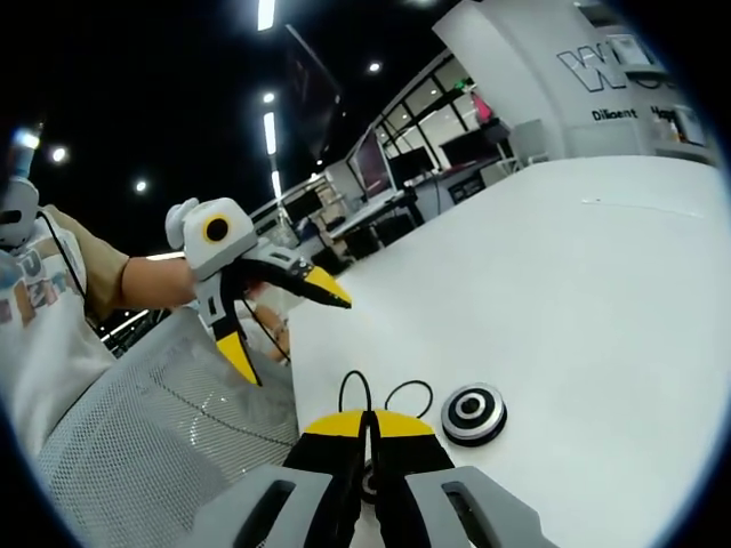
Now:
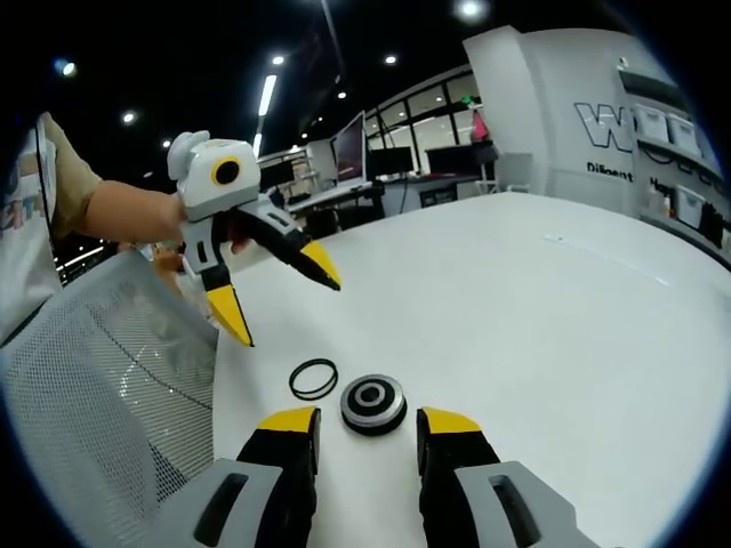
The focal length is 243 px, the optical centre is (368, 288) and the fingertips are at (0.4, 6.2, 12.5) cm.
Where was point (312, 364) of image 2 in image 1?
[402, 386]
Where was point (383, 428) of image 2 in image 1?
[485, 438]
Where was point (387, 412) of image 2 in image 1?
[489, 422]
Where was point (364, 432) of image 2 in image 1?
[467, 444]
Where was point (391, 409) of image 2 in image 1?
[492, 418]
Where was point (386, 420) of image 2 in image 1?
[489, 430]
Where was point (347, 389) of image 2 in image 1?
[447, 404]
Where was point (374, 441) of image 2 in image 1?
[477, 452]
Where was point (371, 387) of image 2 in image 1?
[471, 398]
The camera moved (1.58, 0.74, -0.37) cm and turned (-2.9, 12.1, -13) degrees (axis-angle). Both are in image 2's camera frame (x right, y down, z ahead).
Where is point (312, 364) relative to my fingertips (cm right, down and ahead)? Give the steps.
Match in image 1: (402, 386)
Lens distortion: too large to triangulate
Depth ≈ 20.7 cm
Right of the camera ≈ -5.1 cm
Down from the camera ≈ 6.9 cm
Offset = (right, down, depth) − fingertips = (-5.1, 6.9, 20.7) − (0.4, 6.2, 12.5) = (-5.5, 0.7, 8.2) cm
Between the fingers? no
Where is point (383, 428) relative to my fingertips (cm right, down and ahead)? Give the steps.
Match in image 1: (485, 438)
Lens distortion: too large to triangulate
Depth ≈ 13.1 cm
Right of the camera ≈ 0.9 cm
Down from the camera ≈ 8.6 cm
Offset = (right, down, depth) − fingertips = (0.9, 8.6, 13.1) − (0.4, 6.2, 12.5) = (0.5, 2.4, 0.6) cm
Between the fingers? no
